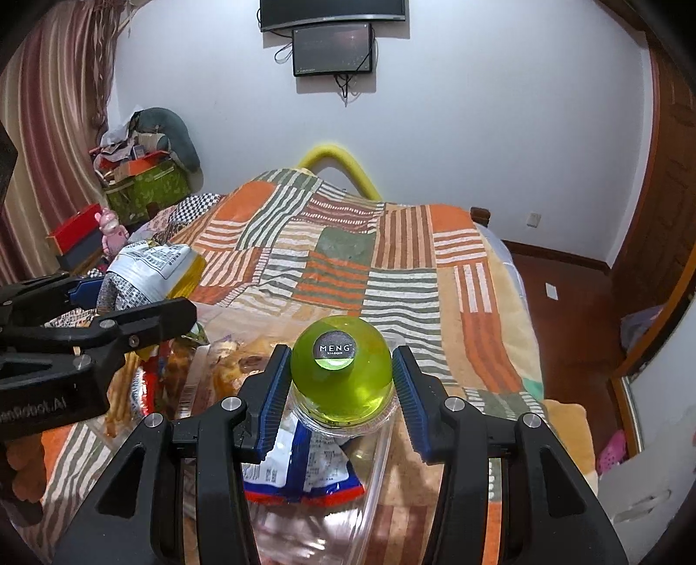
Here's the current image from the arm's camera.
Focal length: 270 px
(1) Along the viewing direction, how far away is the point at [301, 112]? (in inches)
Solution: ~46.5 inches.
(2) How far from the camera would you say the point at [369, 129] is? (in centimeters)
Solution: ~119.3 centimeters.
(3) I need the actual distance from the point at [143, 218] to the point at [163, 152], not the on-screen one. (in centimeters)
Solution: ~41.8 centimeters.
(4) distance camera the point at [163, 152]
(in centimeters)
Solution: ~119.4 centimeters.
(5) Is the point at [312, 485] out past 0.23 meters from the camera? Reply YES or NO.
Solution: NO.
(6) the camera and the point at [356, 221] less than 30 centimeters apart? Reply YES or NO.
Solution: NO.
